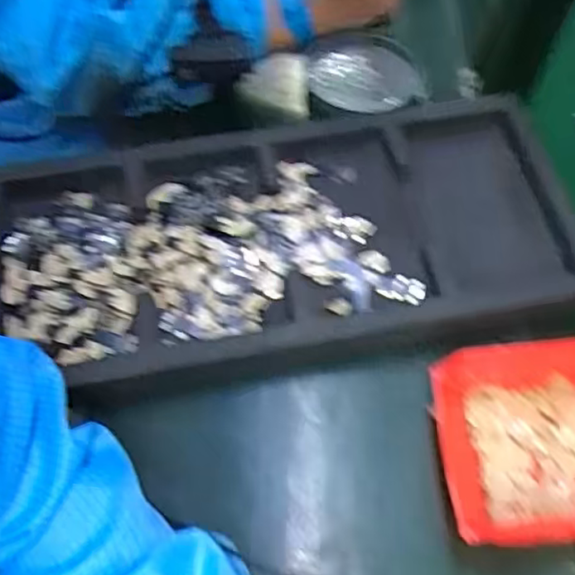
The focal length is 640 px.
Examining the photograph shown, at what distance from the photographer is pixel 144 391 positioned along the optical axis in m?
0.466

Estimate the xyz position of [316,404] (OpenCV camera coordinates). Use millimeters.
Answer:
(21, 88, 475)

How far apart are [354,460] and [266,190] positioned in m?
0.254

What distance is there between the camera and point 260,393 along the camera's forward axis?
47.8 centimetres

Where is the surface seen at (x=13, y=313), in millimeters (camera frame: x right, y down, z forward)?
(-207, 20, 496)

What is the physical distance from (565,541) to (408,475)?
11.1 centimetres

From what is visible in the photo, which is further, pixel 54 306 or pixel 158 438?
pixel 54 306

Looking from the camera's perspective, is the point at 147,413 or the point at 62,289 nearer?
the point at 147,413

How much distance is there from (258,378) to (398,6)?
1.151 feet

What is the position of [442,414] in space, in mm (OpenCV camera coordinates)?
(112, 92, 454)

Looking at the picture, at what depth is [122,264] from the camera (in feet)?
1.712

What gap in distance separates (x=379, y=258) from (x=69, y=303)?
0.814 ft

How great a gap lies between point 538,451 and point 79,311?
357mm

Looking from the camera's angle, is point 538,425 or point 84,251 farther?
point 84,251

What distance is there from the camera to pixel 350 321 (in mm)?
484

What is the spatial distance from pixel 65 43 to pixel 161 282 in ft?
0.798

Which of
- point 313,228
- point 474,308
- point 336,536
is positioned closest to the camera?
point 336,536

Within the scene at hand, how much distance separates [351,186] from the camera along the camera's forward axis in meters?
0.573

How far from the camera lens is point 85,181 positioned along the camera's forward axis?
579 millimetres

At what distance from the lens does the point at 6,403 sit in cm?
35.9

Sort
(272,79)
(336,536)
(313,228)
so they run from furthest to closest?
(272,79) → (313,228) → (336,536)

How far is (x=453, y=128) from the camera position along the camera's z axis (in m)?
0.578

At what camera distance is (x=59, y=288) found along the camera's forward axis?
0.509m
